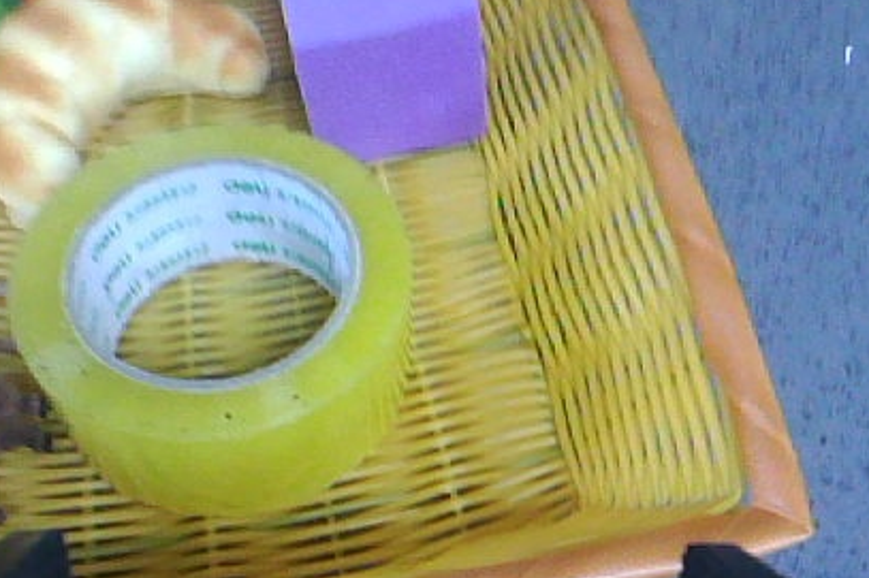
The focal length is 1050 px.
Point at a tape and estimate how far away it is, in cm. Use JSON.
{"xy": [216, 312], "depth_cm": 33.5}
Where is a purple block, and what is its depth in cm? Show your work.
Location: (383, 26)
Edge pixels: (290, 48), (479, 10)
Apparent size = sqrt((479 - 290)**2 + (48 - 10)**2) = 193 px
Physical size ~ 5.8 cm
Depth = focal length * physical size / apparent size = 1050 * 5.8 / 193 = 31.6 cm
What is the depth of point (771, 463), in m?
0.242
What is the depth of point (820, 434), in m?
0.327
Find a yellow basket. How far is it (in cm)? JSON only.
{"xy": [639, 297], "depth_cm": 29.1}
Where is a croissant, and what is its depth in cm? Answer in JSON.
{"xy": [95, 60], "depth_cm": 35.3}
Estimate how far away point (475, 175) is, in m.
0.367
